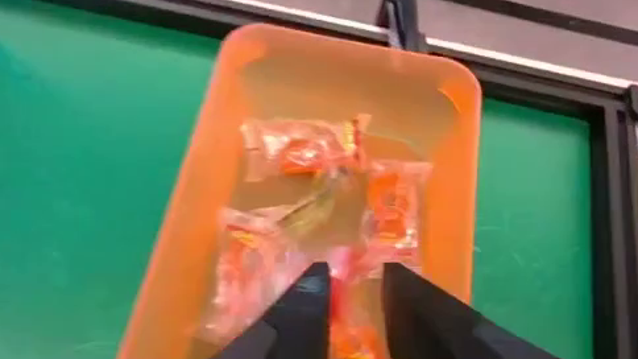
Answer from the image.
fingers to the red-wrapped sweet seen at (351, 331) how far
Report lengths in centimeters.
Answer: The red-wrapped sweet seen at (351, 331) is located 12.5 cm from the end effector's fingertips.
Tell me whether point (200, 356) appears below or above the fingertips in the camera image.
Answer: Point (200, 356) appears below the fingertips in the camera image.
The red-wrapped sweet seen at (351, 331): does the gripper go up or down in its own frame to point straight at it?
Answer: In the gripper's own frame, the vertical direction toward the red-wrapped sweet seen at (351, 331) is down.
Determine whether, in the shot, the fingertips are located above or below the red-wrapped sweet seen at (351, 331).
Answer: The fingertips appear above the red-wrapped sweet seen at (351, 331) in the shot.
